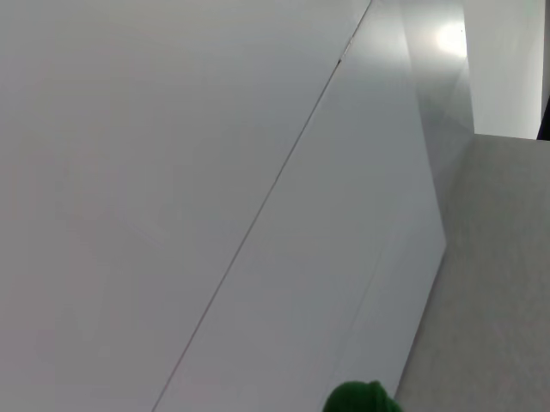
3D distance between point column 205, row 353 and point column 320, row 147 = 29.1 cm.
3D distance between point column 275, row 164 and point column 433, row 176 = 65.5 cm.
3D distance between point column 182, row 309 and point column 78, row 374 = 11.4 cm.
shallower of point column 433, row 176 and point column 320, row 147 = Point column 320, row 147.
